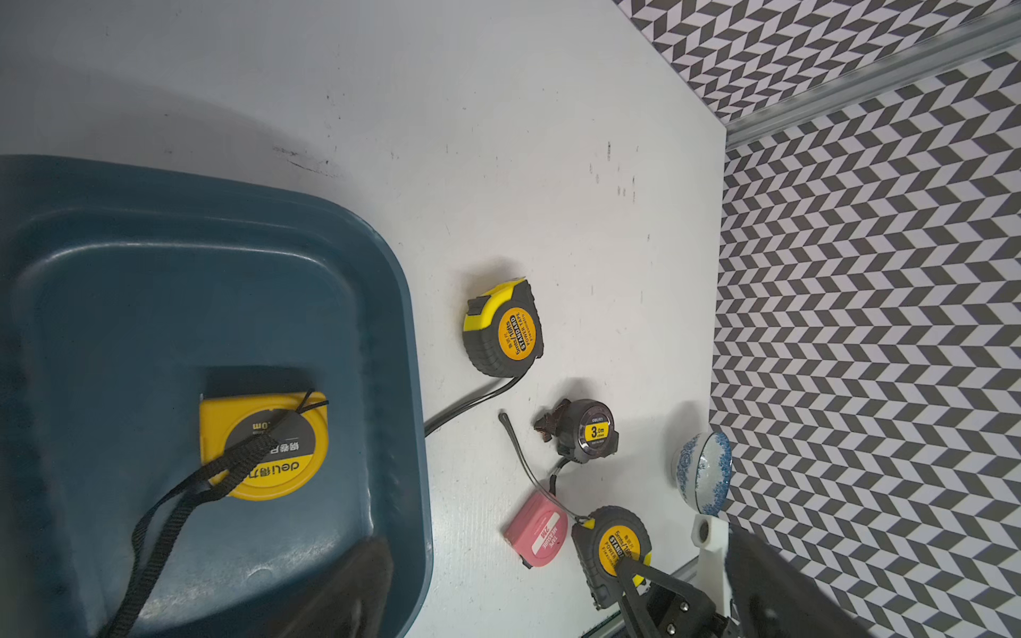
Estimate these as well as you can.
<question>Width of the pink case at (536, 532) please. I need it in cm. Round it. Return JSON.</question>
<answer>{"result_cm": 5}</answer>
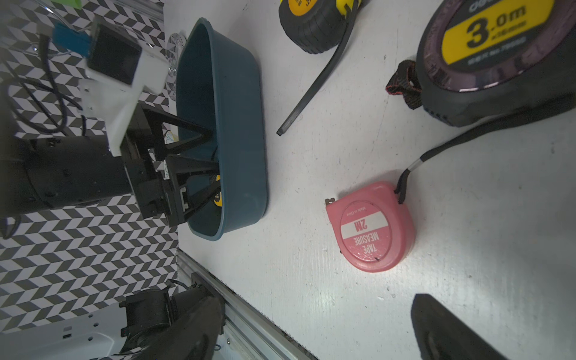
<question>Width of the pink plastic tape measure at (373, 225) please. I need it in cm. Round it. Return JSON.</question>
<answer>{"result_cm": 5}</answer>
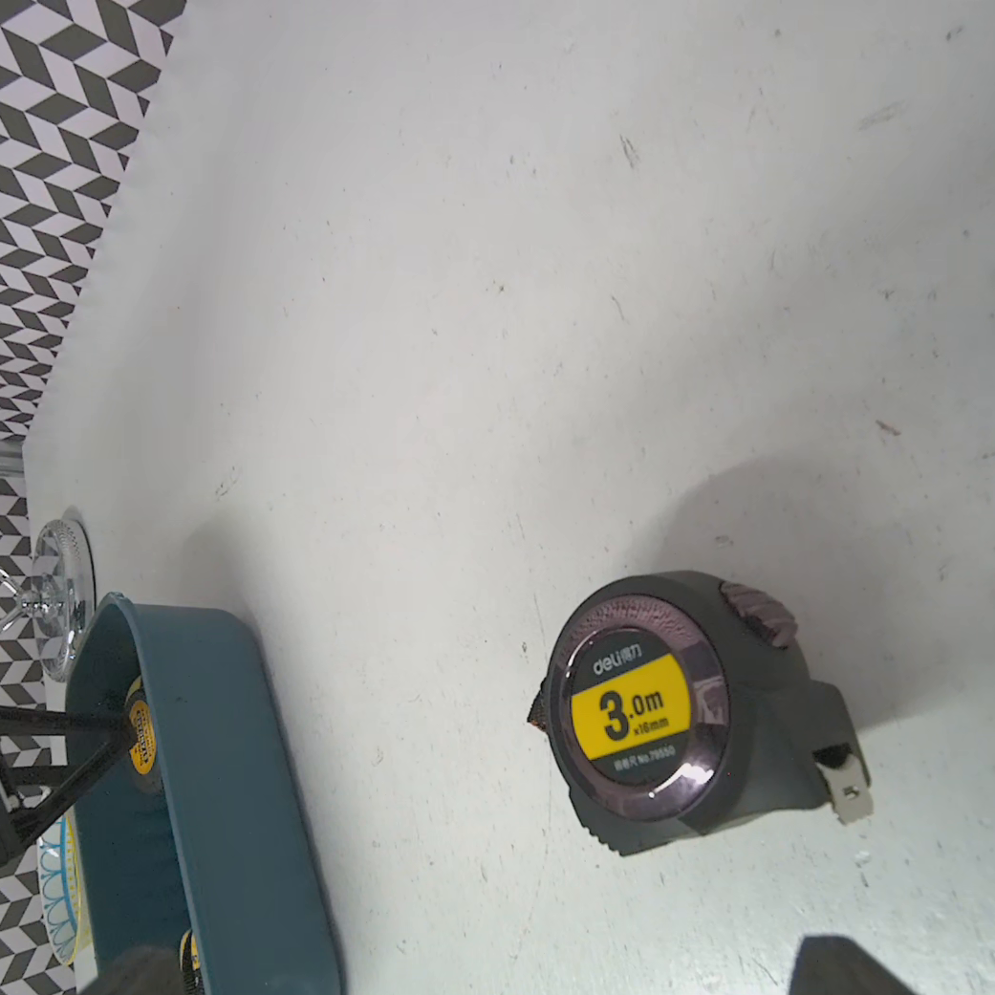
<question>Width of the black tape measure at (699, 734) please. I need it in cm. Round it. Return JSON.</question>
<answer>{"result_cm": 6}</answer>
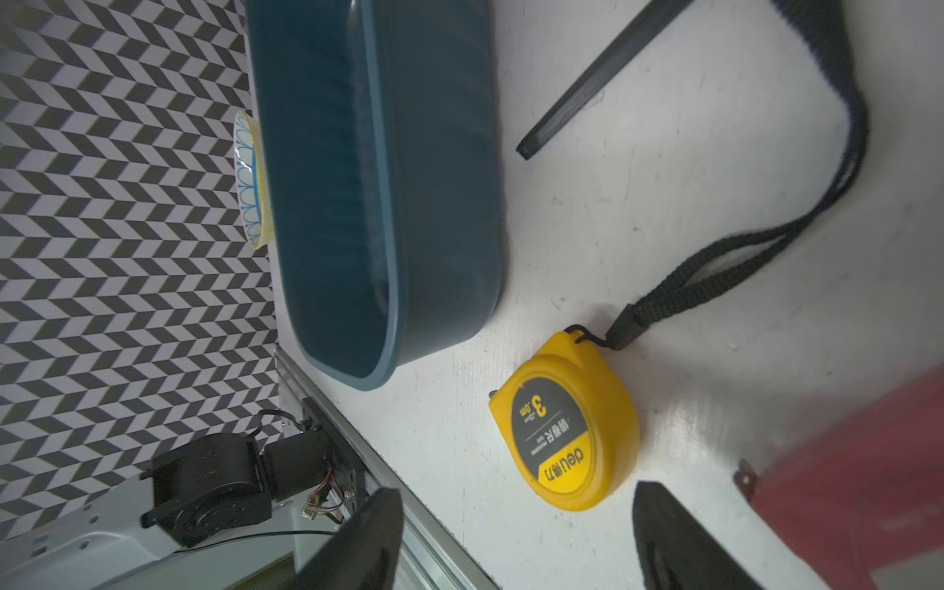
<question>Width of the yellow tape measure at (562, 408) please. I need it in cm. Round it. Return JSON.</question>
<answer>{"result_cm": 5}</answer>
